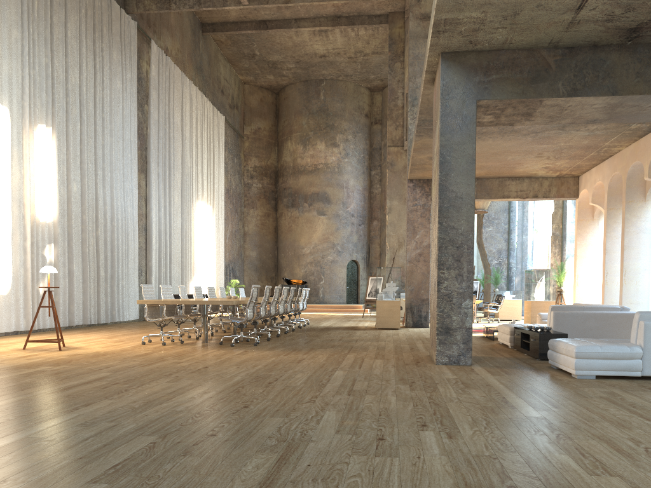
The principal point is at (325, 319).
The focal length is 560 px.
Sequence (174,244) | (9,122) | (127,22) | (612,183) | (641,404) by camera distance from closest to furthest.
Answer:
(641,404) → (9,122) → (612,183) → (127,22) → (174,244)

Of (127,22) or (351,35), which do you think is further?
(351,35)

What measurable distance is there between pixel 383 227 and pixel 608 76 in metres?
22.9

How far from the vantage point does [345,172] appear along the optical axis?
2833 centimetres

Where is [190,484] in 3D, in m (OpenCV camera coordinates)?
(-0.63, 0.77, 2.59)

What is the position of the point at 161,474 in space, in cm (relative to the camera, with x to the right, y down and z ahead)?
(-80, 76, 274)

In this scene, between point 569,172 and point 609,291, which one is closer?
point 609,291

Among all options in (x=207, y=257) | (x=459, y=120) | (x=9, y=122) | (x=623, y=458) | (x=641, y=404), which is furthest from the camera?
(x=207, y=257)

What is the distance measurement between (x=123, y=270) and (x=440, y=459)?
14157 mm

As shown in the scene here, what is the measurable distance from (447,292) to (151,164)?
522 inches

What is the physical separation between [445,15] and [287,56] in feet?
70.2

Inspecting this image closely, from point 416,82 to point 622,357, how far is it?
10742 mm

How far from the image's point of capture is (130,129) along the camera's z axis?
1593 cm

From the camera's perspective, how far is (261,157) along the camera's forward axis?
1151 inches

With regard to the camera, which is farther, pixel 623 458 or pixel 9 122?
pixel 9 122

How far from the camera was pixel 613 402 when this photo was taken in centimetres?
464

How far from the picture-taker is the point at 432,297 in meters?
7.67

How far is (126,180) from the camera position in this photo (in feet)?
51.6

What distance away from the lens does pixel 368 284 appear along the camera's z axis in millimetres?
20275

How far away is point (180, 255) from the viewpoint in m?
19.8

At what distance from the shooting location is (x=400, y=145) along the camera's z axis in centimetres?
2138

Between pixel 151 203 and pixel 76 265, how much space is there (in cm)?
476

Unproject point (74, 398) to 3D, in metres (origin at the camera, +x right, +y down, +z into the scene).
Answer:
(-2.09, 0.66, 4.65)
